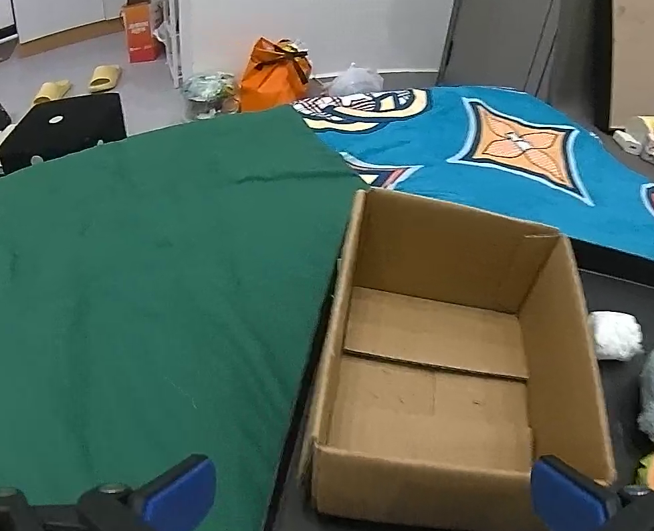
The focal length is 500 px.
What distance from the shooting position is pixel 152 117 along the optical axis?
153.1 centimetres

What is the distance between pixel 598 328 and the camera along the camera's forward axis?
0.356m

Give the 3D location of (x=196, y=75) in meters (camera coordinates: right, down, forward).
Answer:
(-0.415, -0.605, 1.455)

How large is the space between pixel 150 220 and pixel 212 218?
0.064 meters

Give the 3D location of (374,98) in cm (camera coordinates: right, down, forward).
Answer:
(6.2, -23.8, 67.7)

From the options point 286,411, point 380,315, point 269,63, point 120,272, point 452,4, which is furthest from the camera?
point 452,4

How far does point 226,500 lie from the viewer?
0.282 metres

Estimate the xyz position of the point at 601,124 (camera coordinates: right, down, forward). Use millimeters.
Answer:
(480, -271, 773)

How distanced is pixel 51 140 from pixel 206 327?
3.003 ft

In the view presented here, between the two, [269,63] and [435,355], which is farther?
[269,63]

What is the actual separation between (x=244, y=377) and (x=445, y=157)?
1.218 ft

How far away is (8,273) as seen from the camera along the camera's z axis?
42.6 centimetres

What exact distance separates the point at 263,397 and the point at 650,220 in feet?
1.630

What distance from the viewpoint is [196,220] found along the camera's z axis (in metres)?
0.482

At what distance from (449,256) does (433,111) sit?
36.9cm

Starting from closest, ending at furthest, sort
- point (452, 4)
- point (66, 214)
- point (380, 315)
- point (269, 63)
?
point (380, 315)
point (66, 214)
point (269, 63)
point (452, 4)

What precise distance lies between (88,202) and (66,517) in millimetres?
487

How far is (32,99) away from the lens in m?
1.721

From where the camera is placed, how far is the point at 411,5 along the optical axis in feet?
5.053

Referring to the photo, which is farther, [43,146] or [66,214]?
[43,146]

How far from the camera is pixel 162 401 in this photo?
33.4 cm

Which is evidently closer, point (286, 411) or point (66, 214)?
point (286, 411)

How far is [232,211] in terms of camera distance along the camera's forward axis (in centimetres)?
49.3
